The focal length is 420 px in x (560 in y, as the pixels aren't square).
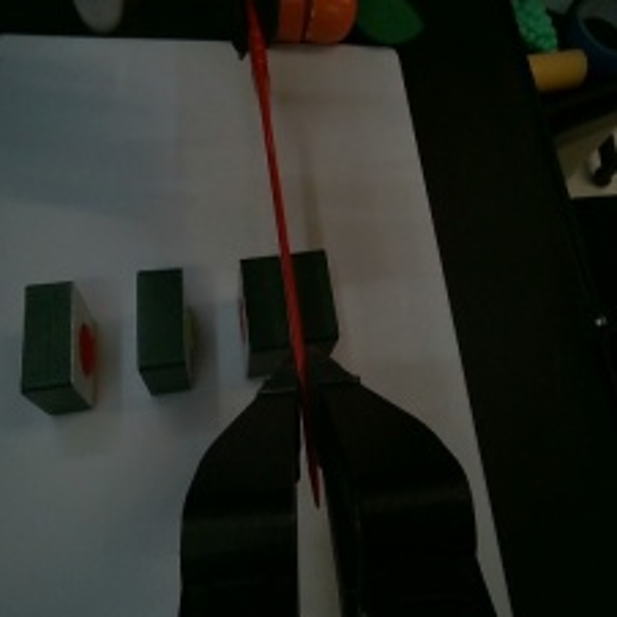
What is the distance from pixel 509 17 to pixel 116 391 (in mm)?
345

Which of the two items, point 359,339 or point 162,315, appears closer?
point 162,315

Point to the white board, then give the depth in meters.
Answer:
(107, 176), 0.236 meters

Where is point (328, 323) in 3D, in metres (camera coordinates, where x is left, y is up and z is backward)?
(-0.009, -0.005, -0.184)

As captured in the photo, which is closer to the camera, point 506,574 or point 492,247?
point 506,574

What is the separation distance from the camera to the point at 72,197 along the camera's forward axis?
8.99 inches

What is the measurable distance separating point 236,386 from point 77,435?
0.244ft

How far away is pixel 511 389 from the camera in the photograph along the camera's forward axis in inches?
9.14

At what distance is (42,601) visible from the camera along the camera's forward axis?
0.550 ft

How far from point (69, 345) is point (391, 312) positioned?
159mm

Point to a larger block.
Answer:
[288, 312]

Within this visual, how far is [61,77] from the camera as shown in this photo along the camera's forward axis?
9.96 inches

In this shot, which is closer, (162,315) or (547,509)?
(162,315)

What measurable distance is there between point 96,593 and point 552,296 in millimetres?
267

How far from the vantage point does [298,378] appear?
0.120m

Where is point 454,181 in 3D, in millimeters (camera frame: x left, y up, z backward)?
(-94, 61, -273)

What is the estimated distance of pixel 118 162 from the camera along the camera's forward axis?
0.240 meters

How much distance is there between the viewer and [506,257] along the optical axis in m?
0.260

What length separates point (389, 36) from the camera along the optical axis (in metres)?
0.301
